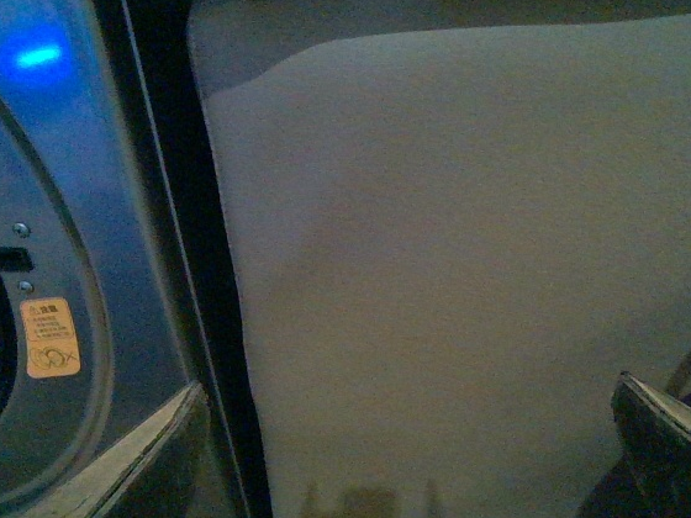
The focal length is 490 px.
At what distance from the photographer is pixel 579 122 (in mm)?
248

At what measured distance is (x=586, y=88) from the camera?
0.790 feet

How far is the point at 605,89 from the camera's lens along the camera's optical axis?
240 millimetres

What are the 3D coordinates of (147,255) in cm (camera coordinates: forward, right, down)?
(28.2, -11.2, -0.2)

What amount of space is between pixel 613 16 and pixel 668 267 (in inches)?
5.92

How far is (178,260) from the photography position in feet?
0.98

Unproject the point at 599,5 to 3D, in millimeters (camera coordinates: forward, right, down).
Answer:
(224, 116, -116)

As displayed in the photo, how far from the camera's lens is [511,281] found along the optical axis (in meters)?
0.30

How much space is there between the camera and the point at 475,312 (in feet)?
1.01

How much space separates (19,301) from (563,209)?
1.074 feet

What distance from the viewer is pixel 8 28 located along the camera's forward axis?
0.728 ft

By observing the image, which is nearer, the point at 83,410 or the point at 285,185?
the point at 285,185

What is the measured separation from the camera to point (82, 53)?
226 millimetres

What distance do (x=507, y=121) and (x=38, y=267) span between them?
0.27 m

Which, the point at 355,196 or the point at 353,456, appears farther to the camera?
the point at 353,456

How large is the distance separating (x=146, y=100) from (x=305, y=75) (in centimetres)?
8.2

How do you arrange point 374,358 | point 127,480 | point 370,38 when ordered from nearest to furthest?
point 127,480 → point 370,38 → point 374,358

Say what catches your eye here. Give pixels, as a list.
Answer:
- blue light (37,56)
